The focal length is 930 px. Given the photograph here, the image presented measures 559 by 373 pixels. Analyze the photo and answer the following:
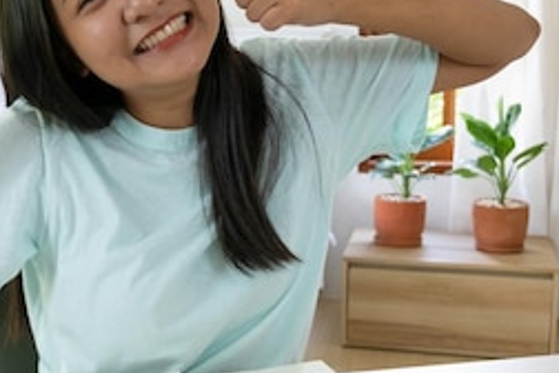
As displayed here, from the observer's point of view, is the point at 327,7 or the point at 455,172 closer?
the point at 327,7

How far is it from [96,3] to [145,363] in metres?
0.41

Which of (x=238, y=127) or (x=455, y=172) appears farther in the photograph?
(x=455, y=172)

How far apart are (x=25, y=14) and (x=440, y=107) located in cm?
278

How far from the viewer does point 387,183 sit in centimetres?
364

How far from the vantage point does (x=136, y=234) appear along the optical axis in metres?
1.07

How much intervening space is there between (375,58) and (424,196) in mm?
2405

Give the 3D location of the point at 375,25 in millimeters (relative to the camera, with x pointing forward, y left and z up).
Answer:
(1183, -120, 202)

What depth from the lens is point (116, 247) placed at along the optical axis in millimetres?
1055

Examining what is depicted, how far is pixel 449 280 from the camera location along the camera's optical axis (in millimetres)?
3100

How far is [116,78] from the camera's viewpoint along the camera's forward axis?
1.05 m

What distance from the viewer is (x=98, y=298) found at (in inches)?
41.4

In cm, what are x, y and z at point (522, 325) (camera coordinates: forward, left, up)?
(308, -79, -45)

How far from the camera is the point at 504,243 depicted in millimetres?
3197

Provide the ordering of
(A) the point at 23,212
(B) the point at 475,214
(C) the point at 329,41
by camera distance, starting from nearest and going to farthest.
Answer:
(A) the point at 23,212 → (C) the point at 329,41 → (B) the point at 475,214

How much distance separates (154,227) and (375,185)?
2640 millimetres

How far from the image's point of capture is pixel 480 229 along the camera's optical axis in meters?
3.24

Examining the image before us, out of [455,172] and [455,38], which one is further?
[455,172]

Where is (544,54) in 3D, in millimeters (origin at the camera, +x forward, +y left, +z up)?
(3332, -925, 462)

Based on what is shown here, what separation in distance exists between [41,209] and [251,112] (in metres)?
0.28

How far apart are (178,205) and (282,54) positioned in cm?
28

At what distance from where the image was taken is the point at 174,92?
1.12 metres

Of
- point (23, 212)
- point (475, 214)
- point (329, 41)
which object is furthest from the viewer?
point (475, 214)
